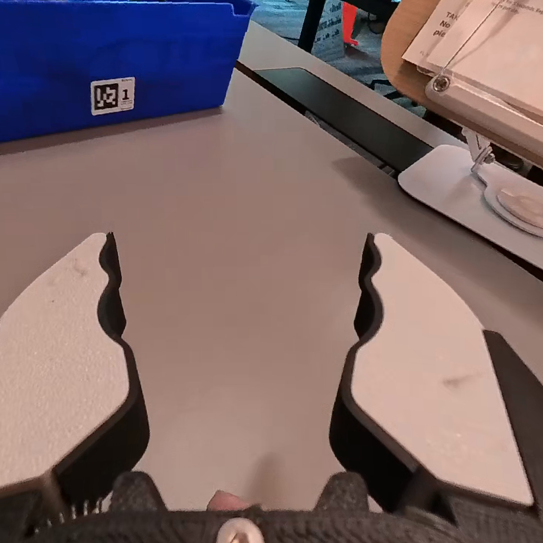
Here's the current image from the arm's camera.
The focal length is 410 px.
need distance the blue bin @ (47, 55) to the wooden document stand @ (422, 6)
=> Roughly 0.288 m.
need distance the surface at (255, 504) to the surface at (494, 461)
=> Roughly 0.135 m.
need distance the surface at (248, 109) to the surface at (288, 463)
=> Roughly 0.376 m.
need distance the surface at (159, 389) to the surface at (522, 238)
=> Roughly 0.344 m.
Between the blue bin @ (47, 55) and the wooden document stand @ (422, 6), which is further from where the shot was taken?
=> The wooden document stand.
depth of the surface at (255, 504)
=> Roughly 0.176 m.
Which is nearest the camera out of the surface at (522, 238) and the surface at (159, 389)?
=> The surface at (159, 389).
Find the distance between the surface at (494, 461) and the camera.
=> Roughly 0.067 m.
